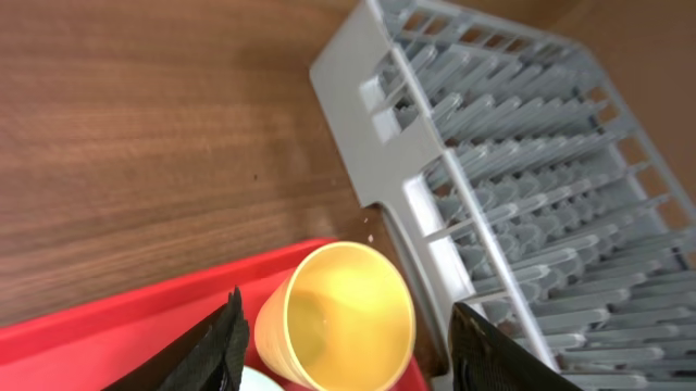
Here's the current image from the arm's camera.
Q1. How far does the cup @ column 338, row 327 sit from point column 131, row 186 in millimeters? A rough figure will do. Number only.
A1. 164

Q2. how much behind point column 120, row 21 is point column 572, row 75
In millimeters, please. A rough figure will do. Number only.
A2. 248

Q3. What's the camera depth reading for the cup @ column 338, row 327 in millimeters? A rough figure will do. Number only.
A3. 230

